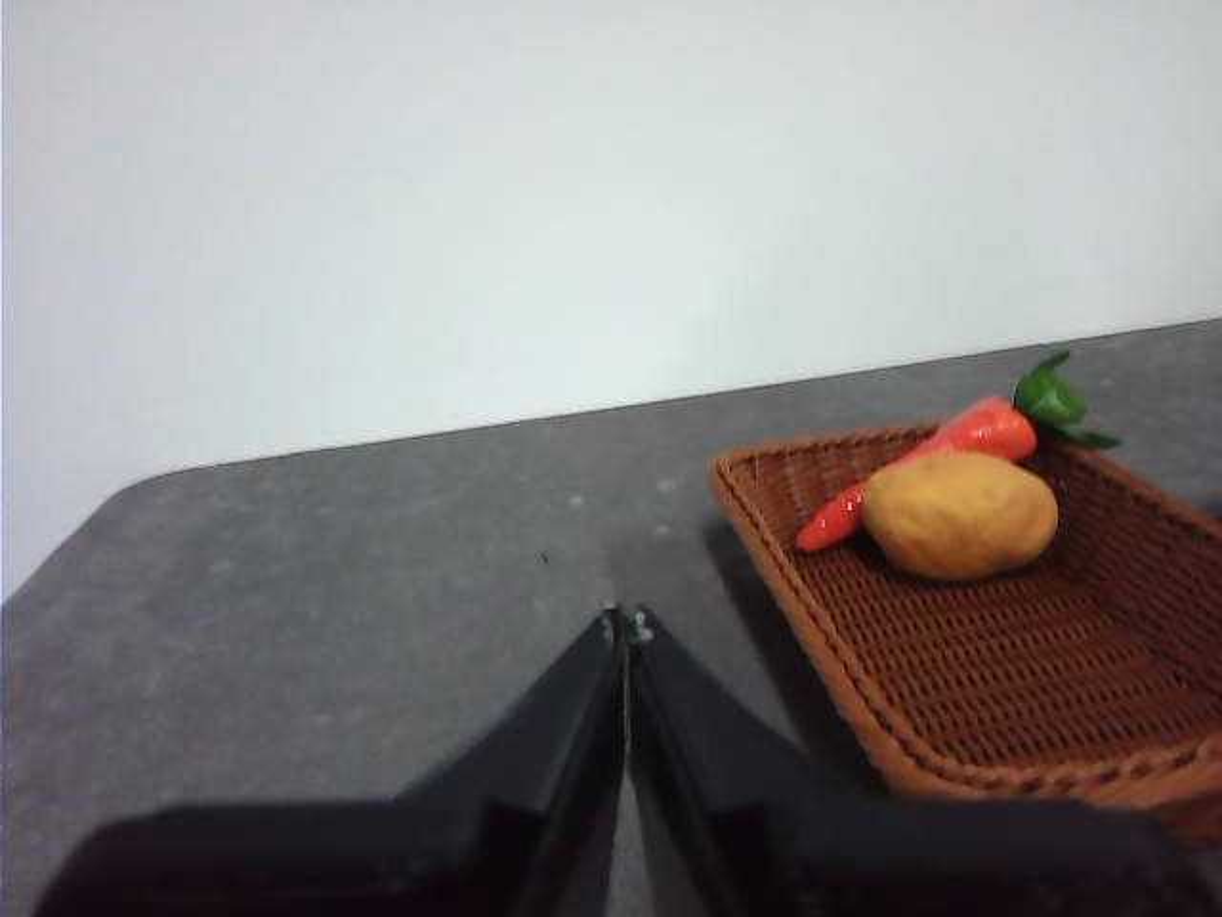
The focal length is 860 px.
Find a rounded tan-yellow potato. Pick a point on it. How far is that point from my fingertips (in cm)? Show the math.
Where the fingertips would meet: at (625, 634), depth ≈ 13.3 cm
Rounded tan-yellow potato: at (948, 514), depth ≈ 41.4 cm
Ahead = object depth - fingertip depth = 41.4 - 13.3 = 28.1 cm
Right of the fingertips ≈ 15.4 cm
Down from the fingertips ≈ 0.0 cm
Straight-line distance = sqrt(ahead^2 + right^2 + down^2) = sqrt(28.1^2 + 15.4^2 + 0.0^2) = 32.0 cm
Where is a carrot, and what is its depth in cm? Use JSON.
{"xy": [990, 428], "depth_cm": 47.4}
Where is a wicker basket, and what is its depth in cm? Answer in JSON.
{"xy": [1062, 677], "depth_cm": 36.6}
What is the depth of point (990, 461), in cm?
43.6
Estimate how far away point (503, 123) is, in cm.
68.1
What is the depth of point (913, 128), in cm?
74.0
